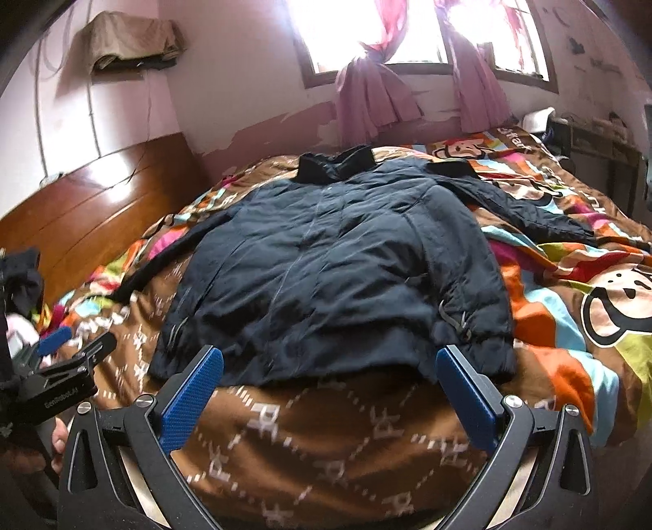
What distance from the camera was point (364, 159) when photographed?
65.6 centimetres

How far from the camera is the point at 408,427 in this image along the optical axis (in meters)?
0.183

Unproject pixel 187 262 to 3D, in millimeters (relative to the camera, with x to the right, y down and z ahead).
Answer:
(-302, -27, 483)

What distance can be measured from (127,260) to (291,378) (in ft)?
2.796

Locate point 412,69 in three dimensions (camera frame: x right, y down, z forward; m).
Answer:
(0.492, -1.189, 1.016)

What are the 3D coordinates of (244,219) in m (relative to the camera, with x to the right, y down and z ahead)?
(-0.185, -0.124, 0.533)

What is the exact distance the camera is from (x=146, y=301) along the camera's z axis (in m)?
0.443

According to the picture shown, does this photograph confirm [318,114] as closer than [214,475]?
No

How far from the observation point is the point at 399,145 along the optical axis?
3.818 ft

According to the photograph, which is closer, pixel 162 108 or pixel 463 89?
pixel 463 89

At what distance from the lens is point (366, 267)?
0.266 metres

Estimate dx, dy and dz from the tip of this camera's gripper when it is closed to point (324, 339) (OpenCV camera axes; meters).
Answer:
(-0.003, 0.020, 0.088)

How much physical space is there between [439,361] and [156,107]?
1.852 meters

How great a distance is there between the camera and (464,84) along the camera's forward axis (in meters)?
0.958

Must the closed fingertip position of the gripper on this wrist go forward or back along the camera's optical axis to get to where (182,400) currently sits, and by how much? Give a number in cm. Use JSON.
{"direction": "back", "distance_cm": 5.8}

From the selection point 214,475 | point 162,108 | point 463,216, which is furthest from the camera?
point 162,108

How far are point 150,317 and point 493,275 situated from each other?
0.579 meters

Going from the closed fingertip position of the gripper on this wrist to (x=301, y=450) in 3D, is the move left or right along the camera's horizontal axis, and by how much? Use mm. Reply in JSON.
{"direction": "left", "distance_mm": 23}

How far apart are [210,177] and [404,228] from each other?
1660 mm

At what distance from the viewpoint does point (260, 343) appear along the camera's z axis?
26.5 centimetres

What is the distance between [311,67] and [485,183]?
4.054 feet

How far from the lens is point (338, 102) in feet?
3.771

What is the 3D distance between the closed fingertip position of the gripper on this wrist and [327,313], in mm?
102

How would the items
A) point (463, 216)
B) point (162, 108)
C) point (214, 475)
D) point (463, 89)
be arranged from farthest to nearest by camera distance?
point (162, 108)
point (463, 89)
point (463, 216)
point (214, 475)

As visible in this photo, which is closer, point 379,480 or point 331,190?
point 379,480

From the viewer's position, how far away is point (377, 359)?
0.629 ft
